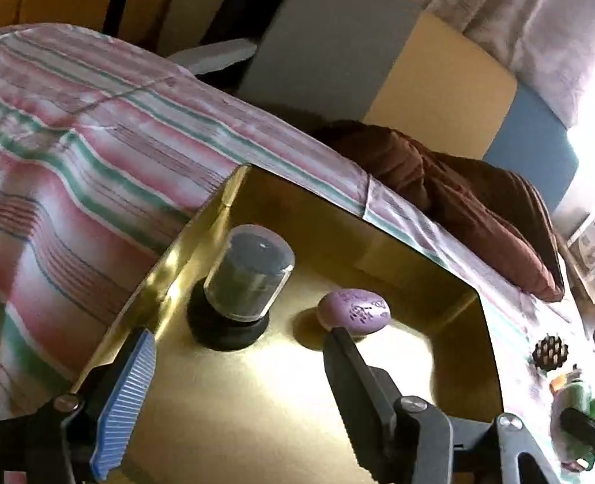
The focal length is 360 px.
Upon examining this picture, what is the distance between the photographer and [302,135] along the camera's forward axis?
21.25 inches

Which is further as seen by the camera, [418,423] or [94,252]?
[94,252]

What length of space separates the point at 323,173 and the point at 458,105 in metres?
0.718

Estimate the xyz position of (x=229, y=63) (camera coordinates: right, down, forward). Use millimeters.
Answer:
(-158, -456, 810)

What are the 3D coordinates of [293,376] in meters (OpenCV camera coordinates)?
(0.000, 0.095, 0.238)

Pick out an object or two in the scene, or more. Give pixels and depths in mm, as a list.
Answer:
- capped jar [249,280]: 199 mm
- gold tray [154,274]: 186 mm
- purple egg [354,312]: 266 mm

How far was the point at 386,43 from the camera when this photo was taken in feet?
2.942

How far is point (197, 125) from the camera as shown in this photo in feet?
1.383

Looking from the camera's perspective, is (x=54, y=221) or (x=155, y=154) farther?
(x=155, y=154)

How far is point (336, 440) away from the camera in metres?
0.217

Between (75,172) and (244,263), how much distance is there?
0.194 m

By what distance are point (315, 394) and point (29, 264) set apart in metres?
0.214

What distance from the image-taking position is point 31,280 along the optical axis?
0.584 feet

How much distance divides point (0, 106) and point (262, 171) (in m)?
0.318

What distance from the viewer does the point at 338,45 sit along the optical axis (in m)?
0.920

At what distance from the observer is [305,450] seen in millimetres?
202

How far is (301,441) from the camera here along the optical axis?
206mm

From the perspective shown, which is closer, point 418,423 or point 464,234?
point 418,423
